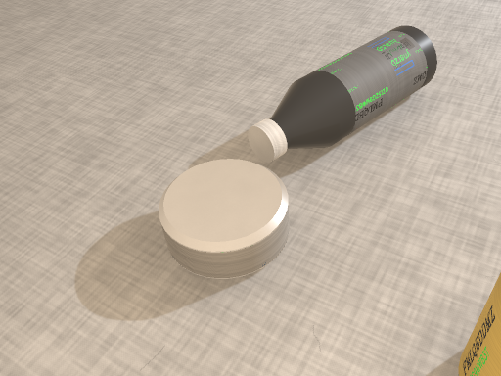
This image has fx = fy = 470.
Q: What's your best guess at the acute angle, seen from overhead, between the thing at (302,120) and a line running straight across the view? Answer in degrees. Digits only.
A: 40
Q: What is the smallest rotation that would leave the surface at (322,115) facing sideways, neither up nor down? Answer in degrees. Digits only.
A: 31
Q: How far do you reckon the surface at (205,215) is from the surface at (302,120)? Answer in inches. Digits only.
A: 4.3
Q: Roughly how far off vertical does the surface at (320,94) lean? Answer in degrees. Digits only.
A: 57
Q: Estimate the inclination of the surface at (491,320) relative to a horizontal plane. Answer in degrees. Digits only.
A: 90
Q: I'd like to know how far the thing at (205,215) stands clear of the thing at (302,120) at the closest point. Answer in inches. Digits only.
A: 0.7
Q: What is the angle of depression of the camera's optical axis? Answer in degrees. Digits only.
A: 43
